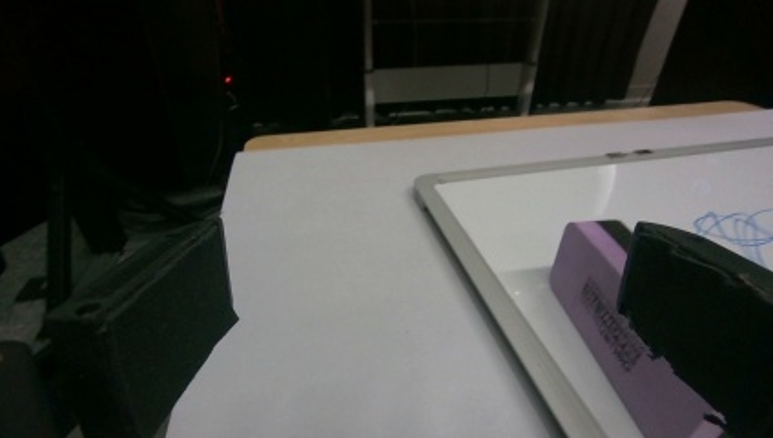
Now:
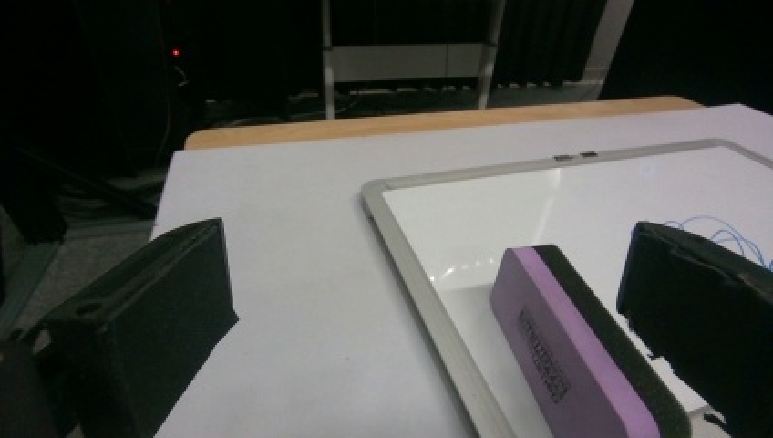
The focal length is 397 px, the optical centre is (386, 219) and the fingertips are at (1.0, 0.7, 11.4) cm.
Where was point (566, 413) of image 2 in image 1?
[638, 379]
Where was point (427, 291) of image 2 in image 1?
[485, 271]
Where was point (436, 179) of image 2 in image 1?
[488, 174]
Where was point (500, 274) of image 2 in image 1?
[560, 252]
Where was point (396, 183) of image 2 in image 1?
[448, 177]
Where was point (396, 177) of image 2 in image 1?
[448, 172]
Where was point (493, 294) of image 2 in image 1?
[552, 275]
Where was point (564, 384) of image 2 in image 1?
[636, 349]
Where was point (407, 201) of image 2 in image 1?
[460, 193]
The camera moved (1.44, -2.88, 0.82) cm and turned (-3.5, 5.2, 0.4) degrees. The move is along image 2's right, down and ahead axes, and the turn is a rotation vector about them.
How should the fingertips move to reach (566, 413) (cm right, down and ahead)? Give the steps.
In image 1: (638, 379)
Lens distortion: small
With the camera's turn undone = (638, 379) rotated by (3.5, -5.2, -0.4) degrees = (586, 343)
Disparity in y = 343 - 413 = -70 px
Pixels from centre = 343 - 219 = 124 px
Depth = (focal length · move down - pixels from centre · move ahead) / disparity = (397 · (-2.88) - 124 · 0.82) / (-70) = (-1143.36 - 101.68) / (-70) = -1245.04 / (-70) = 17.8 cm
Right of the camera = (x - centre x) · depth / focal length = (566 - 386) · 17.8 / 397 = 8.1 cm
Down from the camera = (y - centre y) · depth / focal length = (413 - 219) · 17.8 / 397 = 8.7 cm
From the fingertips = (right, down, depth) - fingertips = (8.1, 8.7, 17.8) - (1.0, 0.7, 11.4) = (7.1, 8.0, 6.4) cm
Between the fingers? no
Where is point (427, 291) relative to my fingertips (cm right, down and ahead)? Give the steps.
In image 1: (485, 271)
Lens distortion: small
With the camera's turn undone = (485, 271) rotated by (3.5, -5.2, -0.4) degrees = (447, 245)
Disparity in y = 245 - 291 = -46 px
Pixels from centre = 245 - 219 = 26 px
Depth = (focal length · move down - pixels from centre · move ahead) / disparity = (397 · (-2.88) - 26 · 0.82) / (-46) = (-1143.36 - 21.32) / (-46) = -1164.68 / (-46) = 25.3 cm
Right of the camera = (x - centre x) · depth / focal length = (427 - 386) · 25.3 / 397 = 2.6 cm
Down from the camera = (y - centre y) · depth / focal length = (291 - 219) · 25.3 / 397 = 4.6 cm
From the fingertips = (right, down, depth) - fingertips = (2.6, 4.6, 25.3) - (1.0, 0.7, 11.4) = (1.6, 3.9, 13.9) cm
Between the fingers? no
